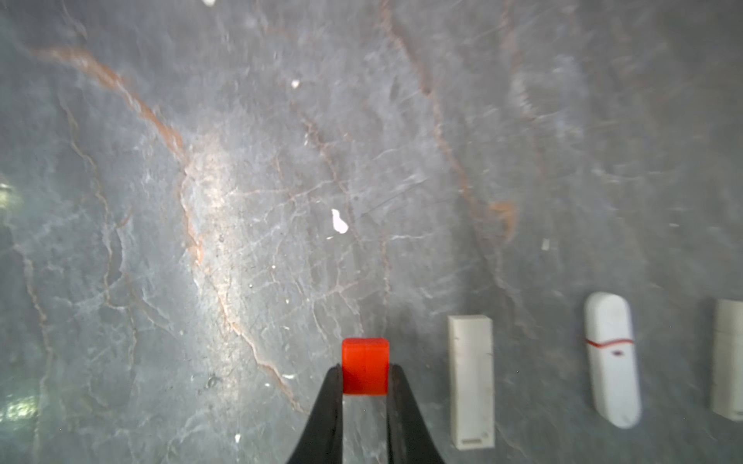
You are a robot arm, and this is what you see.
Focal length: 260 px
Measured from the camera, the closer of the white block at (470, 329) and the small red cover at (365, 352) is the small red cover.
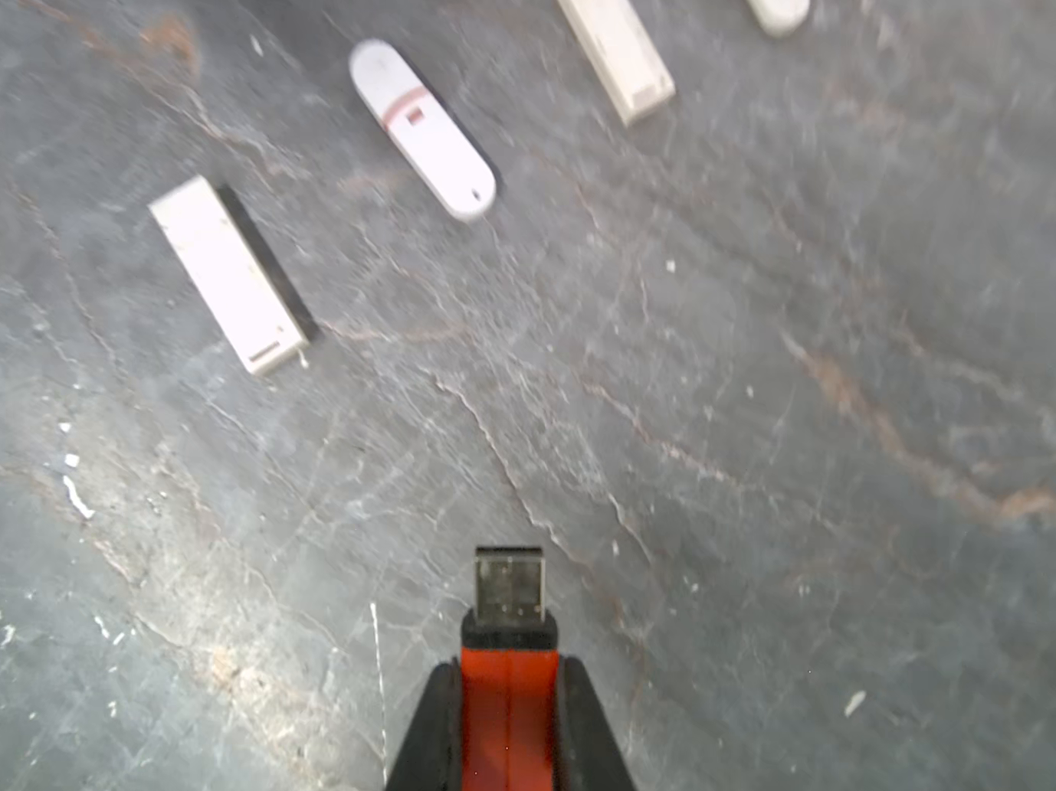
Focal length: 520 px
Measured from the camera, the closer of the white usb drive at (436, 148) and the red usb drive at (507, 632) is the red usb drive.
